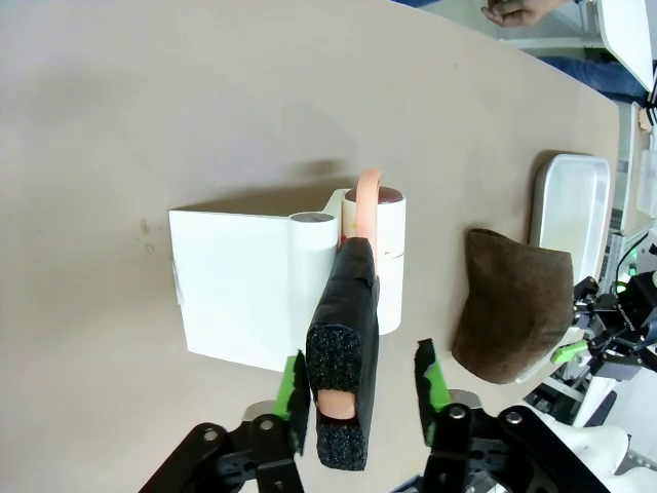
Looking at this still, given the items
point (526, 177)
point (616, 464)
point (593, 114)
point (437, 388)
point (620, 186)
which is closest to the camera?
point (437, 388)

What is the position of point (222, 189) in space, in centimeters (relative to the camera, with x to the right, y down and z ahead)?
(-7.0, -4.1, 23.7)

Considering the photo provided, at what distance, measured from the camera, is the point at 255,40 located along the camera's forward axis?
21.8 cm

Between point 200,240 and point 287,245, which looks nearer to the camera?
point 287,245

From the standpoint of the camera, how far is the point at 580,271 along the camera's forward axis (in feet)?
2.02

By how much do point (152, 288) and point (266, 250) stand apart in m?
0.09

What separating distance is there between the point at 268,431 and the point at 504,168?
1.309 feet

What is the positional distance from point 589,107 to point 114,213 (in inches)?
27.41

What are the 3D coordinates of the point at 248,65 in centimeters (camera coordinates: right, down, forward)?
(-5.2, -12.3, 22.1)

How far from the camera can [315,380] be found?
0.399 feet

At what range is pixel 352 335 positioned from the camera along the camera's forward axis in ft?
0.38

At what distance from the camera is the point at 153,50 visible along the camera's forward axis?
0.19 m

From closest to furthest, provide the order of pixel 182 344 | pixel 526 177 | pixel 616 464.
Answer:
pixel 182 344 → pixel 526 177 → pixel 616 464

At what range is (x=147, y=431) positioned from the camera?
25.0 centimetres

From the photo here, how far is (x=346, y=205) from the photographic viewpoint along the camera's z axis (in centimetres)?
21.8

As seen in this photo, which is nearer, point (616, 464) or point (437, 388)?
point (437, 388)

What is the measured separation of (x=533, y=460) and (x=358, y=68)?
0.894ft

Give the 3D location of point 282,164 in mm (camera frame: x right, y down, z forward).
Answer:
(-32, -61, 255)

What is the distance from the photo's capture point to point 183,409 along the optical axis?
262mm

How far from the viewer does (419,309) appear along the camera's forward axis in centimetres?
37.2

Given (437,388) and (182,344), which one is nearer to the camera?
(437,388)

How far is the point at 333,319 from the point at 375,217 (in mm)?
106

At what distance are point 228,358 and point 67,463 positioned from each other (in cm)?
17.9
